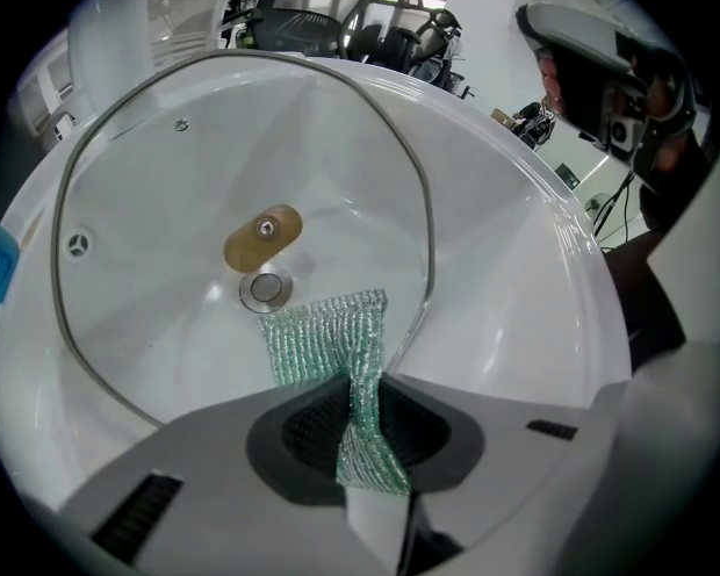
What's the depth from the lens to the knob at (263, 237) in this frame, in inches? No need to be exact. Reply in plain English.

That's 4 inches.

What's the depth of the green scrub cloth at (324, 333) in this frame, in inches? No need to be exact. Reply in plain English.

That's 4 inches.

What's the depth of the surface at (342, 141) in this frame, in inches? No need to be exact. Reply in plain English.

That's 7 inches.

